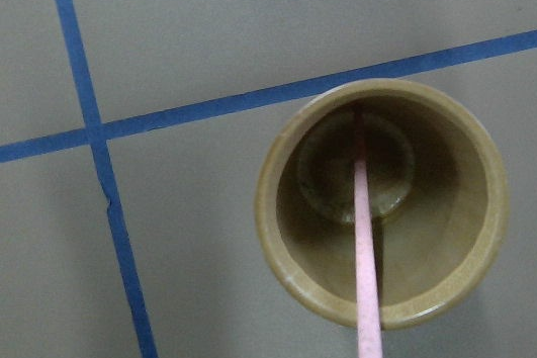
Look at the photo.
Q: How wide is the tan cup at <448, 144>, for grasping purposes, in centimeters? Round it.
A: About 8 cm.
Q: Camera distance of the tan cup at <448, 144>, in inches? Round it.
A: About 7 in.
